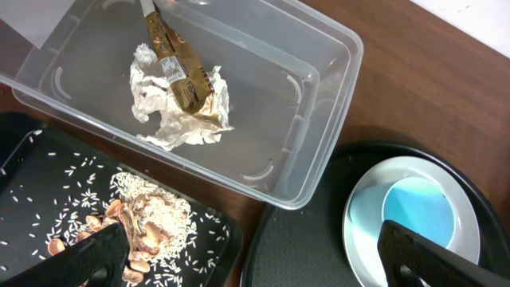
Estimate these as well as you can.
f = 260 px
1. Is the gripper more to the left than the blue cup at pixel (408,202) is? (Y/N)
Y
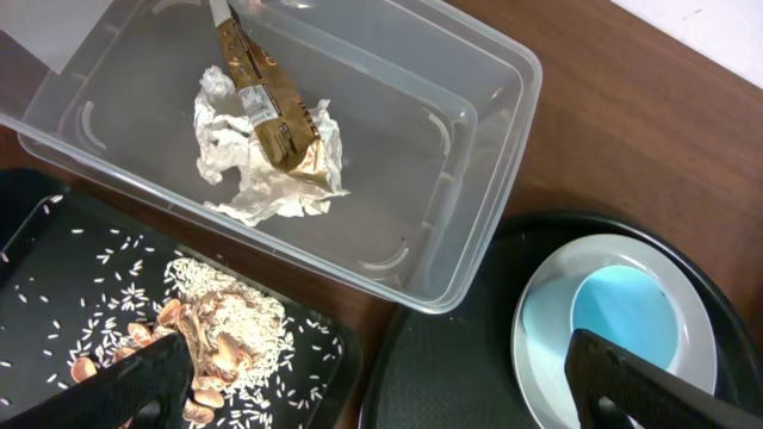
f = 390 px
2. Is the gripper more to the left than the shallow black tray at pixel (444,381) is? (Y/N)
Y
